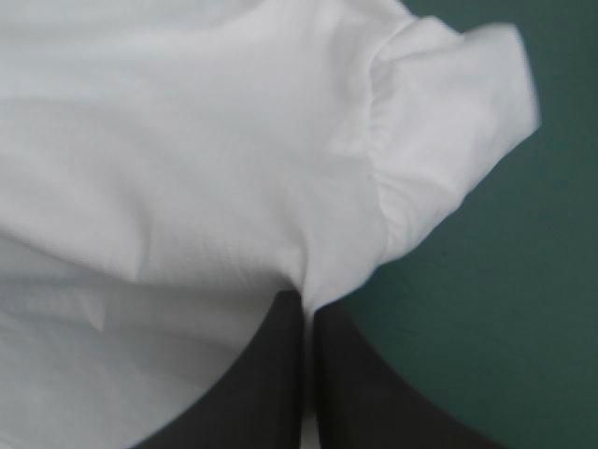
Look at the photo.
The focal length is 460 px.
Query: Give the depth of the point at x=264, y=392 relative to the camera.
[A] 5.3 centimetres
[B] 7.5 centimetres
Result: B
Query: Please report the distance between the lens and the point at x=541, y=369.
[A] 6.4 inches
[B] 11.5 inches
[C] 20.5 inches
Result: B
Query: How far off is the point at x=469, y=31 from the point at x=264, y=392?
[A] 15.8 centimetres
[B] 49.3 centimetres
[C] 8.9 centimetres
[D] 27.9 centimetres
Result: D
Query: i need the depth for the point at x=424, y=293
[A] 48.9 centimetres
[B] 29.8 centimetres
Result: B
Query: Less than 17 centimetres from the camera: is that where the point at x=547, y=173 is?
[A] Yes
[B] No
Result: B
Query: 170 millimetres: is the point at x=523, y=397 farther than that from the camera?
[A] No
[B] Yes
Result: B
